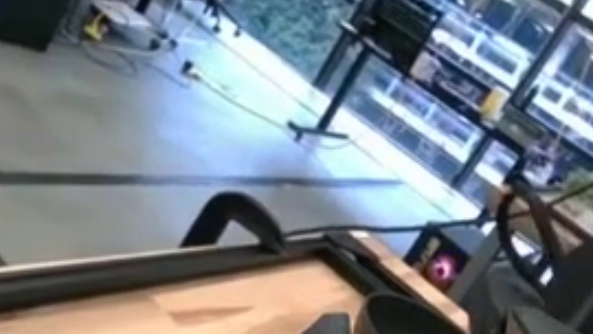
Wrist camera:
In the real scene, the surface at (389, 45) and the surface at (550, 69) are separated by 1.12 meters, point to point.
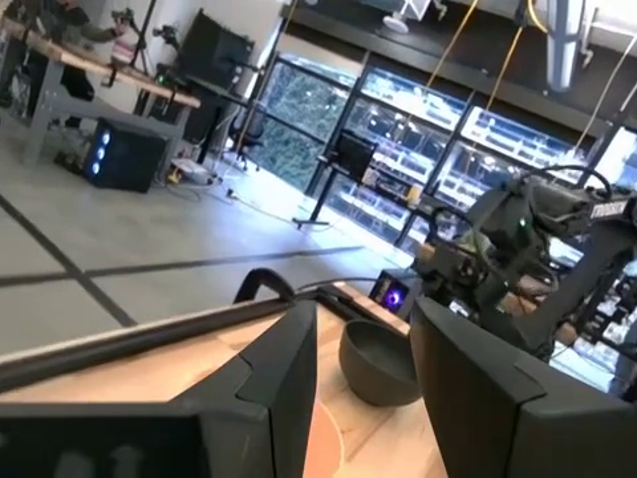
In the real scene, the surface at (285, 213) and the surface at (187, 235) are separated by 2.08 meters, point to point.
